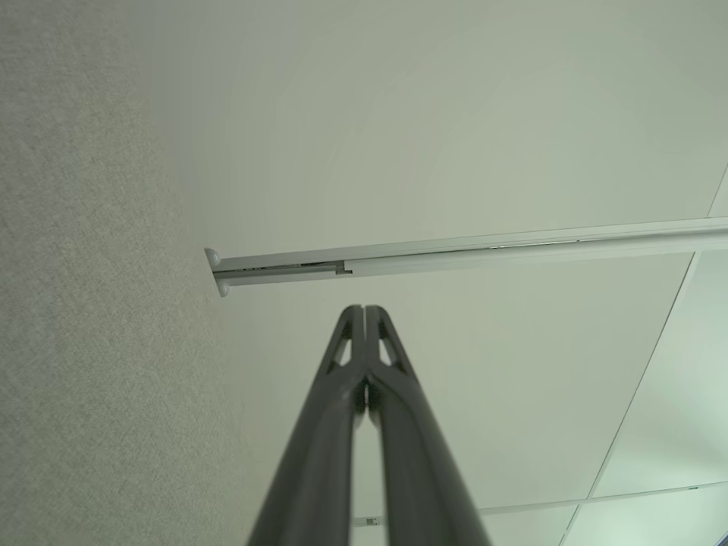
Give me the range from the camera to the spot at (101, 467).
It's 0.191 metres away.
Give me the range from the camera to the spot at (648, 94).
It's 0.559 metres away.
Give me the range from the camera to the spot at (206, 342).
It's 0.345 metres away.
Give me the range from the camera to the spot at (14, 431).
It's 0.148 metres away.
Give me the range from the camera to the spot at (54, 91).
It's 0.199 metres away.
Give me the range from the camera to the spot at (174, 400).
It's 0.271 metres away.
